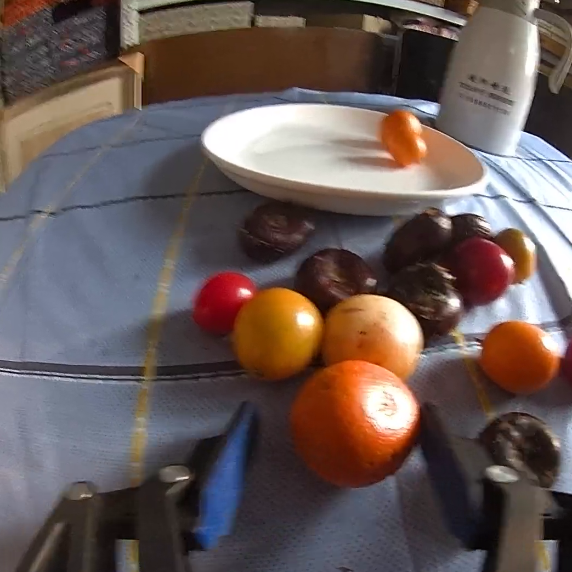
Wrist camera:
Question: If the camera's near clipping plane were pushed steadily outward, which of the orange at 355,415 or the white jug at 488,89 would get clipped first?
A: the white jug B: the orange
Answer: B

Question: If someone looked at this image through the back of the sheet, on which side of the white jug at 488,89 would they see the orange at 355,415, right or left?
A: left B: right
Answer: B

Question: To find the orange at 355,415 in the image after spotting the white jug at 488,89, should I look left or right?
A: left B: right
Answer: A

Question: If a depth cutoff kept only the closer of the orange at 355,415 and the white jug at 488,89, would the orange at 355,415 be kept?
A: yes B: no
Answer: A

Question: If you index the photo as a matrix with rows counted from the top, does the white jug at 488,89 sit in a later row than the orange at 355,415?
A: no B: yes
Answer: A

